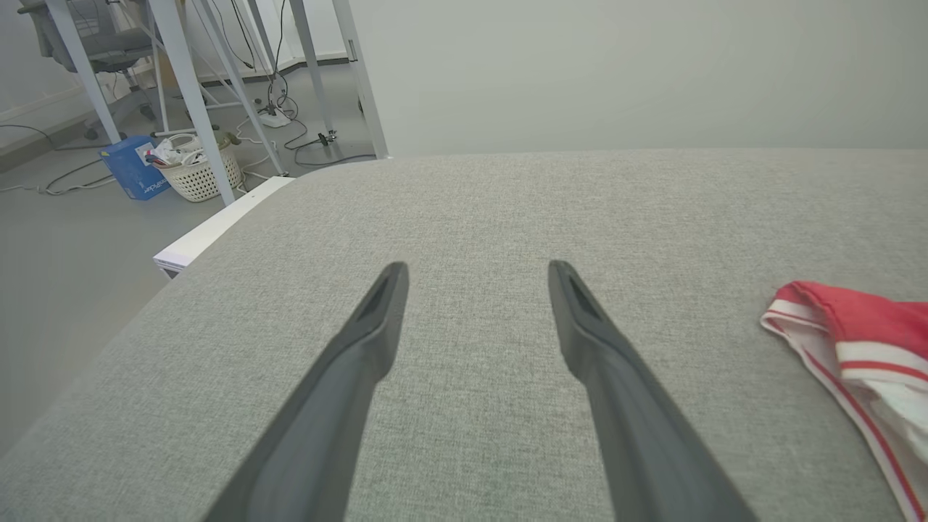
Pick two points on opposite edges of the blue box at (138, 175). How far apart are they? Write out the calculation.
True size ≈ 23.0 cm
Endpoints: (123, 140), (148, 198)
Size in pixels = sqrt((148 - 123)^2 + (198 - 140)^2) = 63 px
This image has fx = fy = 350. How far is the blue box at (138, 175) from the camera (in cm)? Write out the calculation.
Depth = focal length * true size / size in pixels = 350 * 23.0 / 63 = 127.8 cm
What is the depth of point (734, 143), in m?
0.554
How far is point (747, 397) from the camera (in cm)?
16.0
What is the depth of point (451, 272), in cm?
24.9
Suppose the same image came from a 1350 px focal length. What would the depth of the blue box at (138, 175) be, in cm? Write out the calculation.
Depth = focal length * true size / size in pixels = 1350 * 23.0 / 63 = 492.9 cm
